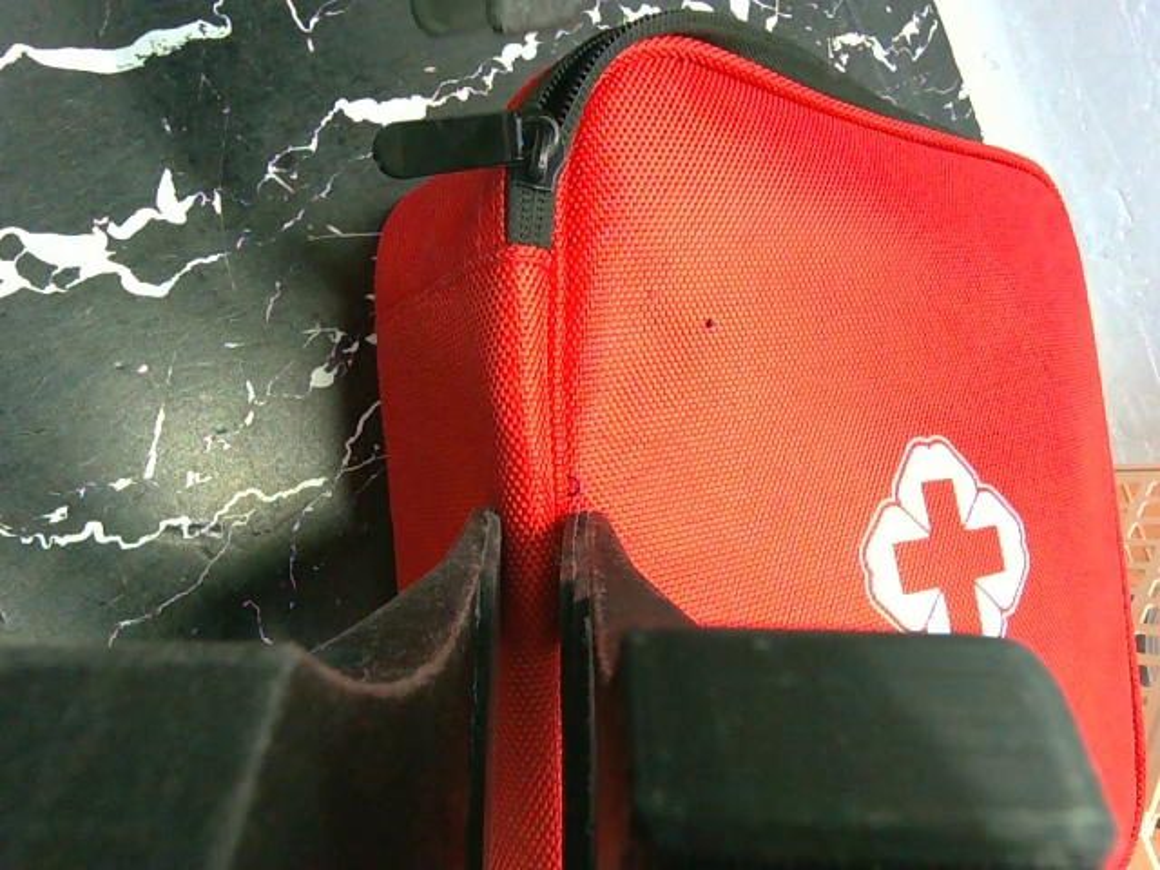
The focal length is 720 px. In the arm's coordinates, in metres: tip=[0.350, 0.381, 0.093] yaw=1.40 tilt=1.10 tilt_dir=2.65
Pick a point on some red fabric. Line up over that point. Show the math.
Red fabric: pixel (791, 290)
Going straight down, the gripper lands at: (415, 526)
Gap right in the image ≈ 0.060 m
Gap up in the image ≈ 0.056 m
Image right, in the arm's axes = (cos(yaw), sin(yaw)) = (cos(1.40), sin(1.40)) = (0.170, 0.985)
Image up, in the arm's axes = (-sin(yaw), cos(yaw)) = (-0.985, 0.170)
Move = gap right × image right + gap up × image up = 0.060 × (0.170, 0.985) + 0.056 × (-0.985, 0.170) = (-0.045, 0.069) m
Goal = tip + move = (0.350, 0.381) + (-0.045, 0.069) = (0.305, 0.450) m
Distance to move = √((-0.045)² + 0.069²) = 0.082 m
Lined up already (within 0.02 m)? 0.082 ≥ 0.02, so no
